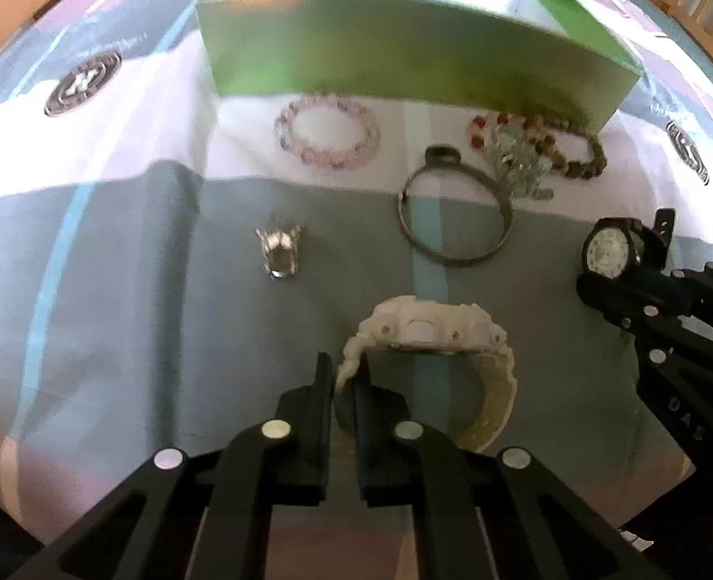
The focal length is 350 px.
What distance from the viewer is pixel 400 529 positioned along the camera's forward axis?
116mm

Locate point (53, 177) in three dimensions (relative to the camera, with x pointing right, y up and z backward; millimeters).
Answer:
(-198, 71, -154)

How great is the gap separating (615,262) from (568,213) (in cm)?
4.8

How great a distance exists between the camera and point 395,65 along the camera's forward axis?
0.536 ft

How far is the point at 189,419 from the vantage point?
122 mm

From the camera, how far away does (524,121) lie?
19.3 cm

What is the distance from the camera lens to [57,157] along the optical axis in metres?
0.159

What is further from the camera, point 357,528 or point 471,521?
point 357,528

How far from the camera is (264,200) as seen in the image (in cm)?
15.8

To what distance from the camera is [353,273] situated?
15.0cm

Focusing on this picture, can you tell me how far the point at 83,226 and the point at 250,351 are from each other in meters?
0.122

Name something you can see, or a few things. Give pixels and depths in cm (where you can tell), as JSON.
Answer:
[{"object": "dark metal bangle", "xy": [456, 218]}, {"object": "pink bead bracelet", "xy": [328, 133]}, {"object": "white watch", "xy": [430, 334], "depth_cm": 10.4}, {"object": "silver ring", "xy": [277, 252]}, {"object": "green open box", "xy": [396, 51], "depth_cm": 15.4}]

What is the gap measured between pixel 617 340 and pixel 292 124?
0.716 feet

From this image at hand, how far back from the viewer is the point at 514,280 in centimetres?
15.6

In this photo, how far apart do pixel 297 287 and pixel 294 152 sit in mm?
74

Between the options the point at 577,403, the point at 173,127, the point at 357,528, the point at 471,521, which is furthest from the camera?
the point at 173,127

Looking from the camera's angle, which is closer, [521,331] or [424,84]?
[521,331]

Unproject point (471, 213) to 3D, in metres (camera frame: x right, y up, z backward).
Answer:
(0.058, 0.038, -0.166)
